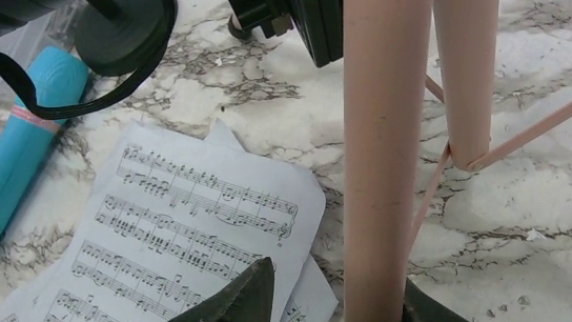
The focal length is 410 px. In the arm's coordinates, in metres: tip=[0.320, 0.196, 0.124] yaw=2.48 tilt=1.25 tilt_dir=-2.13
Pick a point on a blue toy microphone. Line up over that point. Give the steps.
Blue toy microphone: at (58, 75)
Going straight down, the gripper lands at: (387, 309)
Error right in the image ≈ -0.271 m
Error up in the image ≈ 0.212 m
Image right, in the arm's axes = (cos(yaw), sin(yaw)) = (cos(2.48), sin(2.48)) = (-0.789, 0.614)
Image up, in the arm's axes = (-sin(yaw), cos(yaw)) = (-0.614, -0.789)
Move = error right · image right + error up · image up = -0.271 · (-0.789, 0.614) + 0.212 · (-0.614, -0.789) = (0.084, -0.334) m
New position = tip + move = (0.320, 0.196) + (0.084, -0.334) = (0.404, -0.138) m
Length of the move = √(0.084² + (-0.334)²) = 0.344 m
Lined up before the move (within 0.02 m)? 0.344 ≥ 0.02, so no
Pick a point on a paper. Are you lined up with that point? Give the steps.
Paper: at (310, 306)
Going straight down, the gripper lands at: (387, 309)
Error right in the image ≈ -0.046 m
Error up in the image ≈ 0.004 m
Image right, in the arm's axes = (cos(yaw), sin(yaw)) = (cos(2.48), sin(2.48)) = (-0.789, 0.614)
Image up, in the arm's axes = (-sin(yaw), cos(yaw)) = (-0.614, -0.789)
Move = error right · image right + error up · image up = -0.046 · (-0.789, 0.614) + 0.004 · (-0.614, -0.789) = (0.034, -0.031) m
New position = tip + move = (0.320, 0.196) + (0.034, -0.031) = (0.354, 0.165) m
Length of the move = √(0.034² + (-0.031)²) = 0.046 m
Lined up (within 0.02 m)? 0.046 ≥ 0.02, so no
